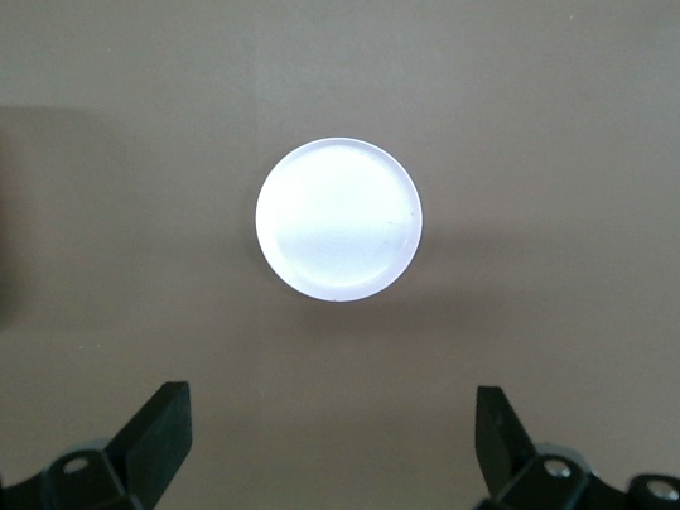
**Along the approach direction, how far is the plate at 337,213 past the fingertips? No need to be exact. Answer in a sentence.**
The axial distance from the jaws to the plate at 337,213 is 403 millimeters.

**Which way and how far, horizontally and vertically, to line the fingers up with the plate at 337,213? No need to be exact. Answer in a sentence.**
The gripper is lined up with the plate at 337,213 once it moves 23 millimeters left and 19 millimeters up.

